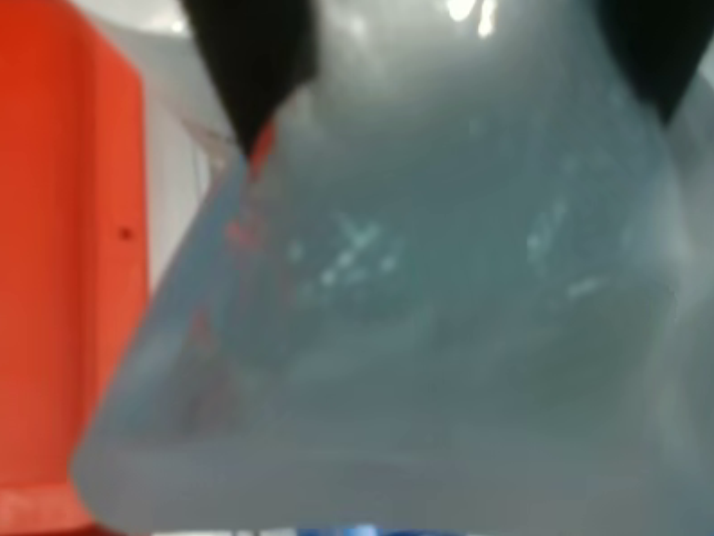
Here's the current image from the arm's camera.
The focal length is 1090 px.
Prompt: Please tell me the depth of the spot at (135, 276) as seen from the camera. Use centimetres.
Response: About 35.6 cm.

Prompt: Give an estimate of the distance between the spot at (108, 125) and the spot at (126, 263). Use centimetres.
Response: About 5.6 cm.

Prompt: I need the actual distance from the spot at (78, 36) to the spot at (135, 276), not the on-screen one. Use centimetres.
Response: Straight line: 18.9 cm.

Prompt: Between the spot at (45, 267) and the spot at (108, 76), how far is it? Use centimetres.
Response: About 8.9 cm.

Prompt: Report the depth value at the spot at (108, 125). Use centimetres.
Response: About 38.6 cm.

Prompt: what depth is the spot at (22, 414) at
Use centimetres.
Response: Looks like 41.0 cm.

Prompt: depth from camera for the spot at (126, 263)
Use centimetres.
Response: 35.8 cm or so.

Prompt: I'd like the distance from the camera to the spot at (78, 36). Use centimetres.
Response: I'd say 50.3 cm.

